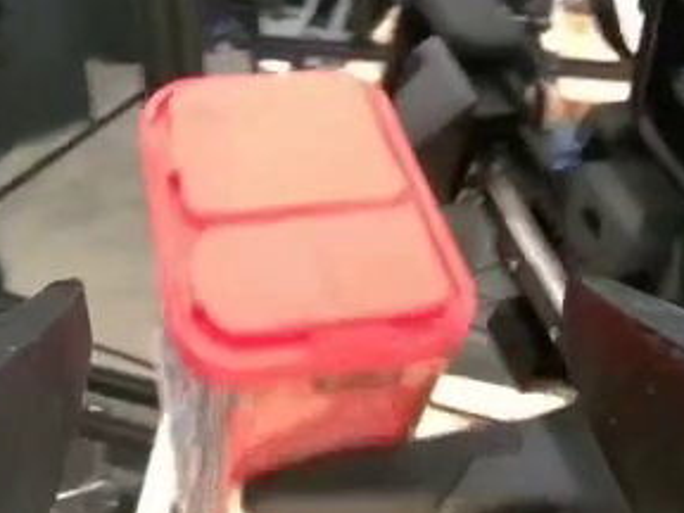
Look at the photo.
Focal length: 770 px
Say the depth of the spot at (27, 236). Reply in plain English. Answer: The spot at (27, 236) has a depth from the camera of 2.726 m.
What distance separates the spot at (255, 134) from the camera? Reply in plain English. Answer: The spot at (255, 134) sits 0.126 m from the camera.
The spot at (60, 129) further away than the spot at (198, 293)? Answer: yes
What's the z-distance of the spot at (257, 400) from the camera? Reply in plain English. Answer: The distance from the camera to the spot at (257, 400) is 0.113 m.
